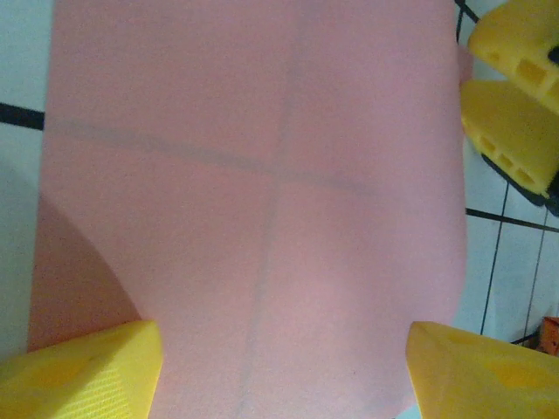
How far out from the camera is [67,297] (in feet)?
0.26

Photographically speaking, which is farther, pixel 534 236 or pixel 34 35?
pixel 534 236

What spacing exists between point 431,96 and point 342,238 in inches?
3.35

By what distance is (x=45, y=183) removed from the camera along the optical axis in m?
0.07

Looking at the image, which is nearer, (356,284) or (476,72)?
(356,284)

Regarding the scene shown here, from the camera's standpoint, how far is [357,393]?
0.518 ft

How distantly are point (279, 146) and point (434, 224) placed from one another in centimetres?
11.0

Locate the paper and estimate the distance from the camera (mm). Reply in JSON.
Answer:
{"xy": [262, 192], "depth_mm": 111}

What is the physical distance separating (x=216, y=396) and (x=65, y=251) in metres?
0.07

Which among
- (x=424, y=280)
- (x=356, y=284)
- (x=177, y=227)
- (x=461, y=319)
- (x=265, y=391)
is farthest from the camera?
(x=461, y=319)

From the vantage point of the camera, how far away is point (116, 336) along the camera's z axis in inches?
3.14

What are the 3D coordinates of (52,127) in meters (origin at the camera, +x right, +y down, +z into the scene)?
(-0.049, -0.018, 0.075)

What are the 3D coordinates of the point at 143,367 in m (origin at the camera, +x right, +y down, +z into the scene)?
(-0.033, 0.038, 0.083)

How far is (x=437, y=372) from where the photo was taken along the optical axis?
78 mm

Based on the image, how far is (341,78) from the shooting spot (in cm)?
12.6

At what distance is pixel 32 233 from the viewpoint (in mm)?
75

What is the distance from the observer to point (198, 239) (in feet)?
0.32

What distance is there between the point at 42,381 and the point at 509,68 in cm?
15.8
